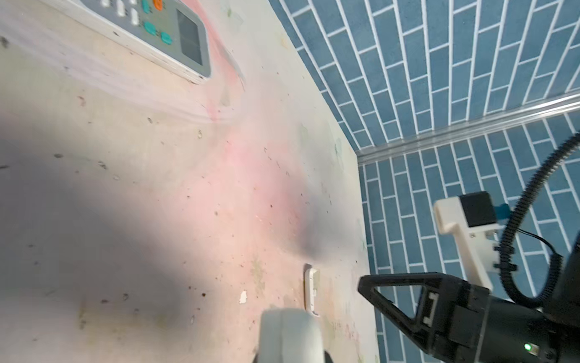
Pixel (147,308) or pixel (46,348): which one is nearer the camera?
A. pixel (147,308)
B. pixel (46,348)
B
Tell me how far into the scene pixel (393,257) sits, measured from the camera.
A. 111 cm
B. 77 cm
B
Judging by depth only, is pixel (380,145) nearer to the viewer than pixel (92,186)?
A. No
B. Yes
A
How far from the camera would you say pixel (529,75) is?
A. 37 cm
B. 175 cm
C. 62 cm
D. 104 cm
C
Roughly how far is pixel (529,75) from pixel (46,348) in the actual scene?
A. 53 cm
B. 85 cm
B
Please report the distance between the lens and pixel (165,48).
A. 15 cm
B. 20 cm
B
